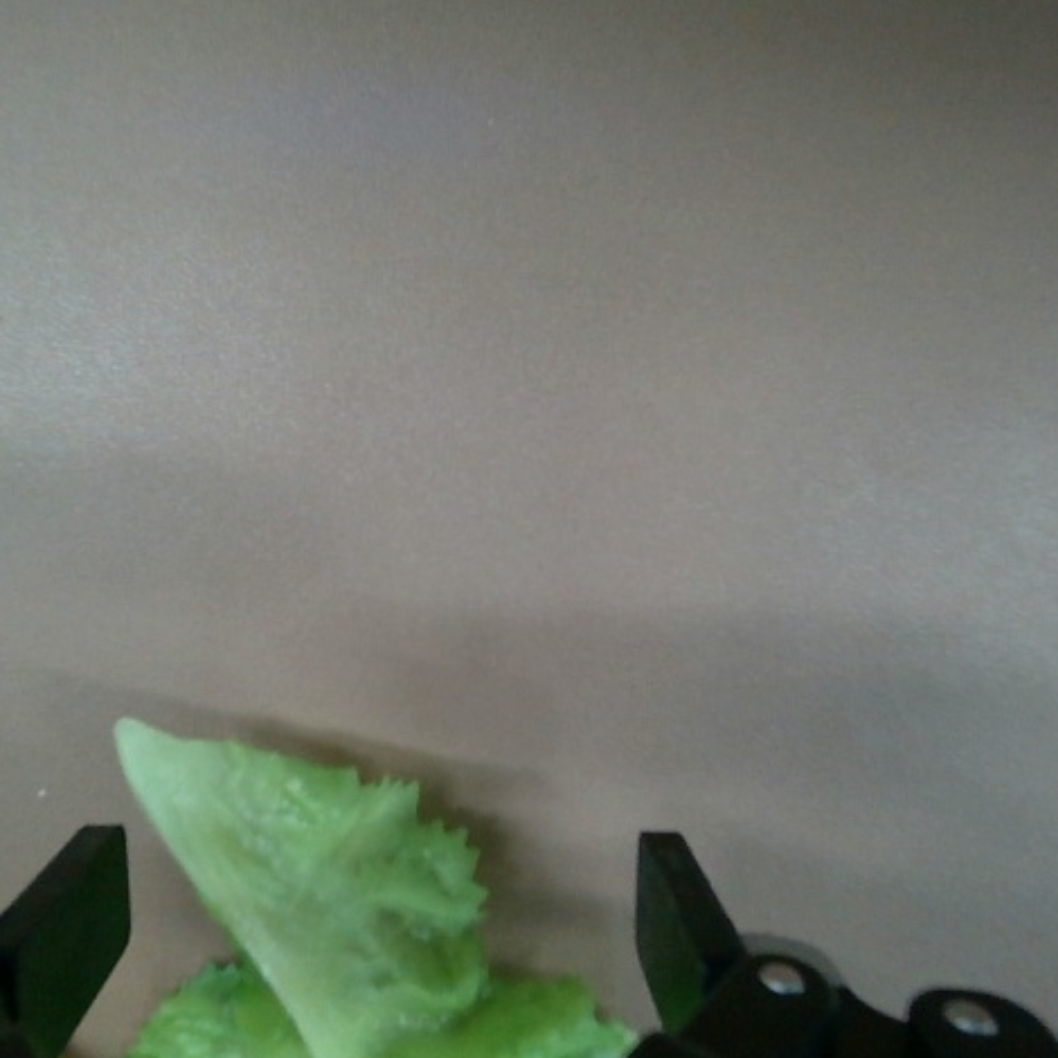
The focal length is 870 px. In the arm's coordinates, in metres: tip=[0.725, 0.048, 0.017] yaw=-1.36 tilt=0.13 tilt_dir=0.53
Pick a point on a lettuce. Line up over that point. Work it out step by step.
Lettuce: at (347, 901)
Going straight down, the gripper lands at: (389, 851)
Offset right in the picture: about -0.006 m
Offset up in the picture: about -0.006 m
Picture right, in the arm's axes = (cos(yaw), sin(yaw)) = (cos(-1.36), sin(-1.36)) = (0.209, -0.978)
Picture up, in the arm's axes = (-sin(yaw), cos(yaw)) = (0.978, 0.209)
Move = offset right * picture right + offset up * picture up = -0.006 * (0.209, -0.978) + (-0.006) * (0.978, 0.209) = (-0.007, 0.005) m
Goal = tip + move = (0.725, 0.048) + (-0.007, 0.005) = (0.718, 0.053) m
Length of the move = sqrt((-0.007)^2 + 0.005^2) = 0.009 m
Lined up before the move (within 0.02 m)? 0.009 < 0.02, so yes
